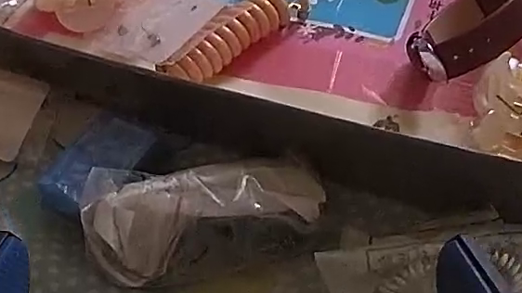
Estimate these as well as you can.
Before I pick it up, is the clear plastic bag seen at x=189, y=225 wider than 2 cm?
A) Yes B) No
A

